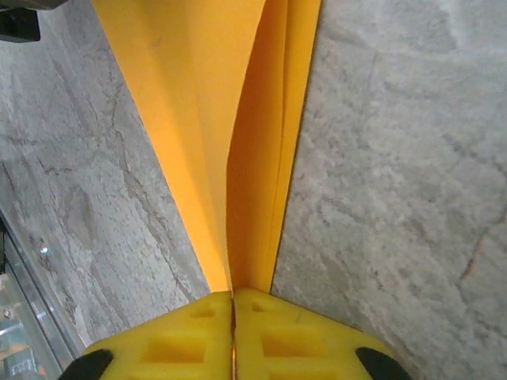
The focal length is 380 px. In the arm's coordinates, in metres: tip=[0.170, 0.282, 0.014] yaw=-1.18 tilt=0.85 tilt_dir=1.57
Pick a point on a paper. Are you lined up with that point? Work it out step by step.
Paper: pixel (207, 20)
Going straight down, the gripper lands at: (246, 303)
Offset right in the picture ≈ -0.006 m
Offset up in the picture ≈ 0.070 m
Picture right, in the arm's axes = (cos(yaw), sin(yaw)) = (cos(-1.18), sin(-1.18)) = (0.381, -0.925)
Picture up, in the arm's axes = (-sin(yaw), cos(yaw)) = (0.925, 0.381)
Move = offset right × picture right + offset up × picture up = -0.006 × (0.381, -0.925) + 0.070 × (0.925, 0.381) = (0.062, 0.032) m
New position = tip + move = (0.170, 0.282) + (0.062, 0.032) = (0.232, 0.314) m
Length of the move = √(0.062² + 0.032²) = 0.070 m
Lined up (within 0.02 m)? 0.070 ≥ 0.02, so no
